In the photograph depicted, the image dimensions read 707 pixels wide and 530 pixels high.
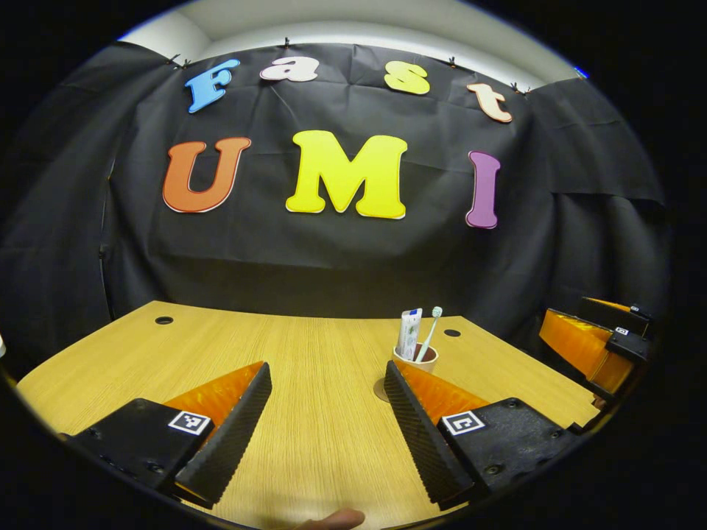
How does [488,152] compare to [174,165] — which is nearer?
[174,165]

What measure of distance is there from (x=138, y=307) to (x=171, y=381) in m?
0.492

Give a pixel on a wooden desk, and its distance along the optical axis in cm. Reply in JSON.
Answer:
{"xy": [320, 353], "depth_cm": 45.1}

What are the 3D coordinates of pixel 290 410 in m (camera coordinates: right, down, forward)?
(-0.086, 0.239, 0.271)

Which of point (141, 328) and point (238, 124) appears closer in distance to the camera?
point (141, 328)

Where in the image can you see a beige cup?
[415,359]

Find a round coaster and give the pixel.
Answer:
(381, 391)

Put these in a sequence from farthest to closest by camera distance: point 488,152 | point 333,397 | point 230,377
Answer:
point 488,152 > point 333,397 > point 230,377

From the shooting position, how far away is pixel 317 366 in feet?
1.322

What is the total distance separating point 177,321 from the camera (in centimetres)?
46.2

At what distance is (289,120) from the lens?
570mm

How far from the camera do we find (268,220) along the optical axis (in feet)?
1.946

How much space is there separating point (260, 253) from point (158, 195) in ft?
1.357

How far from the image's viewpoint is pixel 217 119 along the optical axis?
52.8cm

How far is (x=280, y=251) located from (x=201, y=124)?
1.902ft

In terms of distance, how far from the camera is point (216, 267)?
0.576 metres

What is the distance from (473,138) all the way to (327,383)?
0.968 meters

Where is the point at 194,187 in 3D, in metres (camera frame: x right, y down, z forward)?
(-0.460, -0.266, 0.540)

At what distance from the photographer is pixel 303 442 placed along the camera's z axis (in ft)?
0.692

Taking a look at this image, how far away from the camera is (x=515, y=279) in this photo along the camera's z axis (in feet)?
2.279

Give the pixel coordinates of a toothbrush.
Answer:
(431,329)
